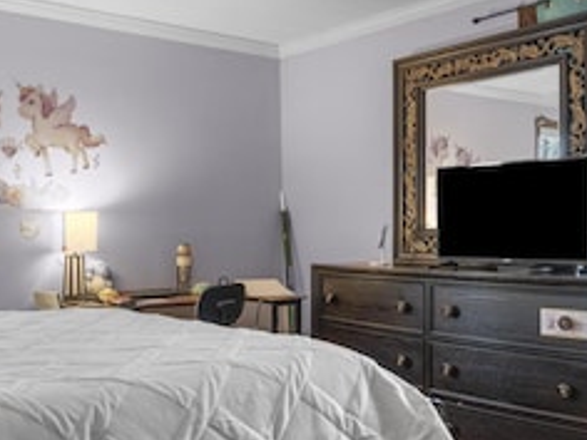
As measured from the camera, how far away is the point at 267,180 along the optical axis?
205 inches

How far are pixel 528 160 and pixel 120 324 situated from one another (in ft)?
7.04

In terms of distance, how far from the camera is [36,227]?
13.5ft

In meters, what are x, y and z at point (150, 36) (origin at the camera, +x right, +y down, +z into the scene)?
(-0.90, -1.15, 4.62)

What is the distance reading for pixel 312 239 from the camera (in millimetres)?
5035

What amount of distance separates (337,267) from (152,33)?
1.93 m

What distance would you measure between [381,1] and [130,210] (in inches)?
75.8

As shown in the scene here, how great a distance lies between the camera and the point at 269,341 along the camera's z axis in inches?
76.9

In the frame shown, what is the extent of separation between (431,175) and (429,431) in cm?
239

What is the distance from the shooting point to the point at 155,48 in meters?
4.66

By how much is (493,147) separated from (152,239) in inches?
83.4

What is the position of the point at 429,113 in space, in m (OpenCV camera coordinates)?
(0.74, -0.59, 4.17)

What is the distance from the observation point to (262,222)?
5159 mm

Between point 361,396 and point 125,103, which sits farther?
point 125,103

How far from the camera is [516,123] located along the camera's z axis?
3727 millimetres

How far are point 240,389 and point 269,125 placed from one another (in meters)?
3.73

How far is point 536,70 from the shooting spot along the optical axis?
3660 mm

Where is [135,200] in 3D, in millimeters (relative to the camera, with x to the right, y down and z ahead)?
(-981, -123, 4559)

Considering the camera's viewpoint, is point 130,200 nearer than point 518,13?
No

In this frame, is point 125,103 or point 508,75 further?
point 125,103

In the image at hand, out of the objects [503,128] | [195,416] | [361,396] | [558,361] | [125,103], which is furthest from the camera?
[125,103]

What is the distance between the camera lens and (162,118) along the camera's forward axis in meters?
4.68

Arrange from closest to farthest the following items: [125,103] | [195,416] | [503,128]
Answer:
[195,416] → [503,128] → [125,103]
